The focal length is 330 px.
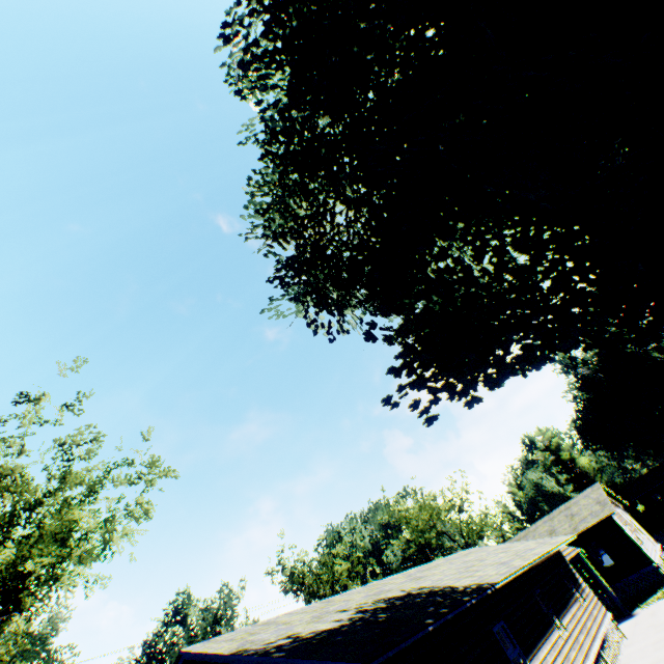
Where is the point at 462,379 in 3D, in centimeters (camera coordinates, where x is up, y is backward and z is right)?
(-142, -1002, 393)

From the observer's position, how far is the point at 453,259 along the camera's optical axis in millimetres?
10688

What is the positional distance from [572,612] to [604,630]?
95.7 inches

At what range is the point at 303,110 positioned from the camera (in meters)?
11.7

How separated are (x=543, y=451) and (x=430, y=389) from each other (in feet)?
290

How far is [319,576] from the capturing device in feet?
171

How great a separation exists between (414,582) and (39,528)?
14.5 metres

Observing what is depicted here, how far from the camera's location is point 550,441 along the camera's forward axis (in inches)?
3127

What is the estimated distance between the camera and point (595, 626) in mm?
15953

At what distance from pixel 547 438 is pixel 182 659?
90154 mm

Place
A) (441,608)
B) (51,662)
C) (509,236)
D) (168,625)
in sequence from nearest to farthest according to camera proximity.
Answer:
(441,608), (509,236), (51,662), (168,625)

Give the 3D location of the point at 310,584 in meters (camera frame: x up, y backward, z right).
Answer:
(-39.85, -52.38, -3.36)

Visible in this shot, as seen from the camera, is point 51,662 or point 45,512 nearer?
point 45,512

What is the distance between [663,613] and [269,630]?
2177cm

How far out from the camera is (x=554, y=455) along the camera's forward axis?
77438 millimetres

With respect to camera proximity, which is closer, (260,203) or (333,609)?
(333,609)

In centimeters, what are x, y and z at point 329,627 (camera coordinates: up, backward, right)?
(-797, -897, -7)

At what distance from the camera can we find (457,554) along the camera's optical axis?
21.2 m

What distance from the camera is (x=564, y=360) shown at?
72.6m

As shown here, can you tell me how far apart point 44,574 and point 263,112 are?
80.7ft

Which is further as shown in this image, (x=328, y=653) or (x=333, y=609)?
(x=333, y=609)

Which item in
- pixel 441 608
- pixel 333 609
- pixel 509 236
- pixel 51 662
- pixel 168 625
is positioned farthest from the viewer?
pixel 168 625

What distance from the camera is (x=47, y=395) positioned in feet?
46.1
